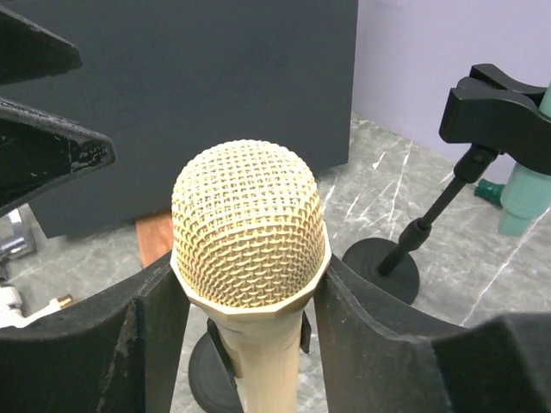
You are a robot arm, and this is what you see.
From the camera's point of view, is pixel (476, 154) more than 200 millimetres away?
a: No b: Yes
b
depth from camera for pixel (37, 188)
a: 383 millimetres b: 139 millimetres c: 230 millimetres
b
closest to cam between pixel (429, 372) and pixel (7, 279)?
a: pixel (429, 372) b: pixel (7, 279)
a
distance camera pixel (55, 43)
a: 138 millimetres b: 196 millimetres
b
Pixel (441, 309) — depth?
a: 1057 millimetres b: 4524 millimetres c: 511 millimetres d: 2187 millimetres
c
